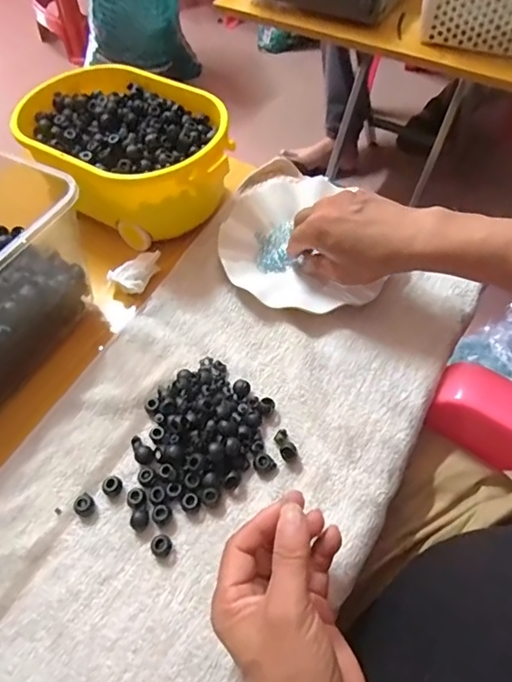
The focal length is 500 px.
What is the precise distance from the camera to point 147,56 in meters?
1.492

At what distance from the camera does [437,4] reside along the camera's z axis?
735 mm

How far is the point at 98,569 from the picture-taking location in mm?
369

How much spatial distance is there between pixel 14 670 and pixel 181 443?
0.615ft

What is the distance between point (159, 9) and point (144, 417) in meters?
1.363

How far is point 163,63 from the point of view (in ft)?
4.920

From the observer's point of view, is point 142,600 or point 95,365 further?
point 95,365

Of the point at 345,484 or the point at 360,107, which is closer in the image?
the point at 345,484

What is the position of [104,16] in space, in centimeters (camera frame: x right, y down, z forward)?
(-45.8, -98.1, 150.9)

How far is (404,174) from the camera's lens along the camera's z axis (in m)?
1.372

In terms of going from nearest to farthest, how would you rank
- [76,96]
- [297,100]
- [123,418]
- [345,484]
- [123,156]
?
[345,484]
[123,418]
[123,156]
[76,96]
[297,100]

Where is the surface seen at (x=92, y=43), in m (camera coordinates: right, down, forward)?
(-0.537, -0.978, 1.638)

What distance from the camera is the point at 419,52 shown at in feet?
2.596

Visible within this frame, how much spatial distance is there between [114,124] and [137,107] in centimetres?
3.4

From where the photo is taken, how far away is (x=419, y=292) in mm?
489

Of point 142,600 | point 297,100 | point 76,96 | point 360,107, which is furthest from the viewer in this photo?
point 297,100

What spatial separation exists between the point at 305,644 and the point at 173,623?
0.119 metres

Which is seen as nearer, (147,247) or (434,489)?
(434,489)

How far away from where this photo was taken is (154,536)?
378 millimetres

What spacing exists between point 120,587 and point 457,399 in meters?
0.317

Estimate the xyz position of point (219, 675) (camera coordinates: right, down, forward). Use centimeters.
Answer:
(-2.4, 22.1, 32.7)

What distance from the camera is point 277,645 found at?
26.9cm

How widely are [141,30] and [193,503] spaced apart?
1.497 meters
